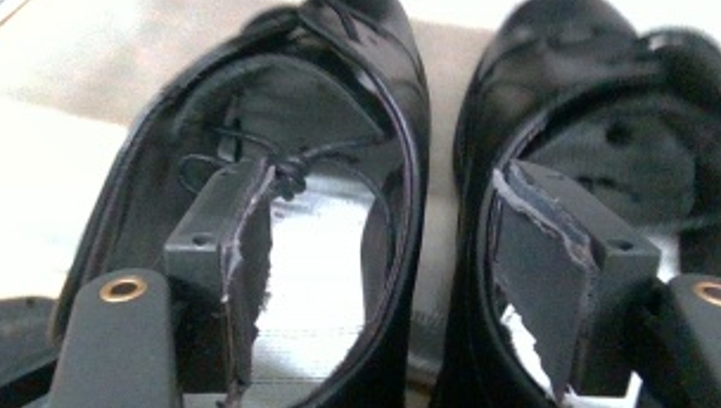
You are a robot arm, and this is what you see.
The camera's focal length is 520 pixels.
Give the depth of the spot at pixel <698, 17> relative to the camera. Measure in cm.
~31.0 cm
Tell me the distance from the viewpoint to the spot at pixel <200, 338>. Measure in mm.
~78 mm
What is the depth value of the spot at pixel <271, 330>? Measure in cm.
~20.1 cm
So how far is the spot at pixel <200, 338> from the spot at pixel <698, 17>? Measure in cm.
~34.9 cm
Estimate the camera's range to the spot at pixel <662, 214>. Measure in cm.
~17.0 cm
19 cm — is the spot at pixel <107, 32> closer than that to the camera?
no
